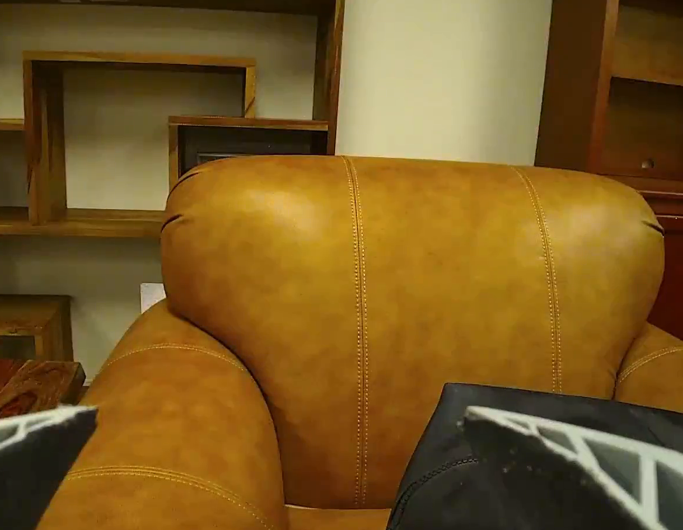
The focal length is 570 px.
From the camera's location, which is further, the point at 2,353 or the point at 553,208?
the point at 2,353

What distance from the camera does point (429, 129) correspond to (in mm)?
1867

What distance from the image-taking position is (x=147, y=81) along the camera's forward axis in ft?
5.474

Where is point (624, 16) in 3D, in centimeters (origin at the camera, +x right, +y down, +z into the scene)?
(95.2, -82.1, 185.0)

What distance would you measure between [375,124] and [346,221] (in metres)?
1.091

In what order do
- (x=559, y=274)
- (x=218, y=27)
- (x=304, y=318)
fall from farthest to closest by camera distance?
1. (x=218, y=27)
2. (x=559, y=274)
3. (x=304, y=318)

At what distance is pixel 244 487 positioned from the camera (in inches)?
21.22

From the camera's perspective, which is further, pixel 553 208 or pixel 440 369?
pixel 553 208

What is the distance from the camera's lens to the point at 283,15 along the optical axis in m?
1.685

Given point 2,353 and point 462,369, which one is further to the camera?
point 2,353

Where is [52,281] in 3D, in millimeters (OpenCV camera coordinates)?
(-953, 56, 1780)

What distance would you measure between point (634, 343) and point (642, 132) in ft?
4.366

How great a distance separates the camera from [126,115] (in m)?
1.686

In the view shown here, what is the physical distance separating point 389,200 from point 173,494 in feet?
1.712

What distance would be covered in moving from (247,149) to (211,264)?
0.830 metres

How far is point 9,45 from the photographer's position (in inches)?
61.63

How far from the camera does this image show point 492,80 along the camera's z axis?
1.857m

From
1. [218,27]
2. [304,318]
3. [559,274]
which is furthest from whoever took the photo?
[218,27]

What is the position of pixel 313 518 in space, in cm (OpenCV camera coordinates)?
(-3.2, 32.4, 71.0)

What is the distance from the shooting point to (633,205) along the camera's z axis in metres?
0.955

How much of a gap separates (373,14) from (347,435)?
4.597ft

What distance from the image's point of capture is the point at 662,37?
74.58 inches

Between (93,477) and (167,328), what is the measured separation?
370 millimetres
